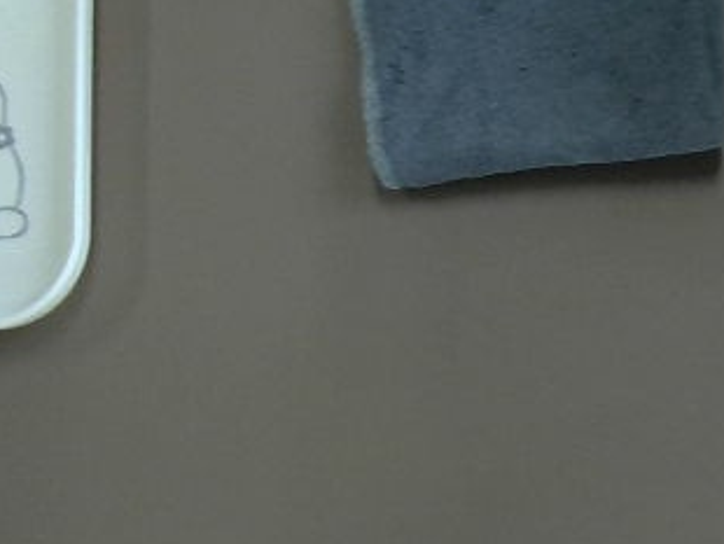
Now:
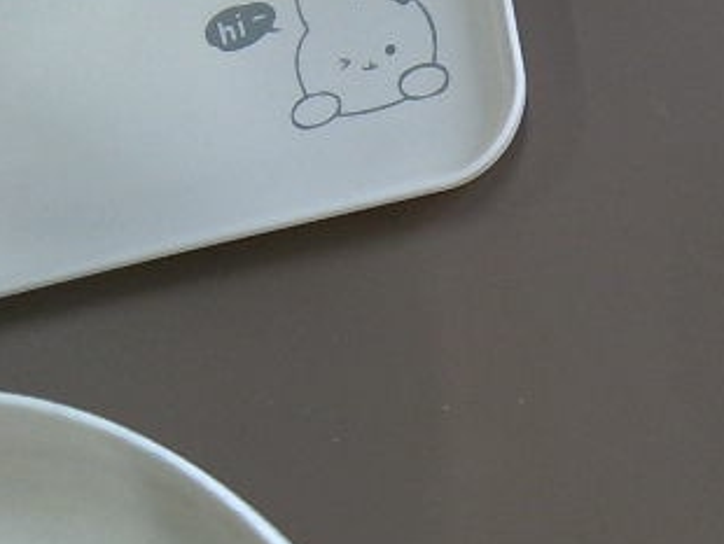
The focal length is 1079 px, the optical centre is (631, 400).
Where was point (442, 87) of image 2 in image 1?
[19, 232]
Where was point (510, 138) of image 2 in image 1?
[64, 293]
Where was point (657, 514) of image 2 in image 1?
out of view
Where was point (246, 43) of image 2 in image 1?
out of view
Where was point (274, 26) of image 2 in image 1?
out of view
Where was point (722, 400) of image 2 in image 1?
out of view
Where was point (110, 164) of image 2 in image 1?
out of view
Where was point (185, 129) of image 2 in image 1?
out of view
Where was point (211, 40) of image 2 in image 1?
out of view
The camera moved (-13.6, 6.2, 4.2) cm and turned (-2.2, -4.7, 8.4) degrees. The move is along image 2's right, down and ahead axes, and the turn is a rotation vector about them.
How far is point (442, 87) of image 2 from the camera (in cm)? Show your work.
Match in image 1: (19, 232)
Lens distortion: small
Without the rotation = (19, 232) rotated by (2.2, 4.7, -8.4) degrees = (108, 279)
Disparity in x = 108 - 442 = -334 px
Pixels from centre = 108 - 631 = -523 px
Depth = (focal length * move right - pixels from centre * move ahead) / disparity = (1079 * (-13.6) - (-523) * 4.2) / (-334) = (-14674.4 - (-2196.6)) / (-334) = -12477.8 / (-334) = 37.4 cm
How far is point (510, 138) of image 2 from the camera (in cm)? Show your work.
Match in image 1: (64, 293)
Lens distortion: small
Without the rotation = (64, 293) rotated by (2.2, 4.7, -8.4) degrees = (159, 331)
Disparity in x = 159 - 510 = -351 px
Pixels from centre = 159 - 631 = -472 px
Depth = (focal length * move right - pixels from centre * move ahead) / disparity = (1079 * (-13.6) - (-472) * 4.2) / (-351) = (-14674.4 - (-1982.4)) / (-351) = -12692 / (-351) = 36.2 cm
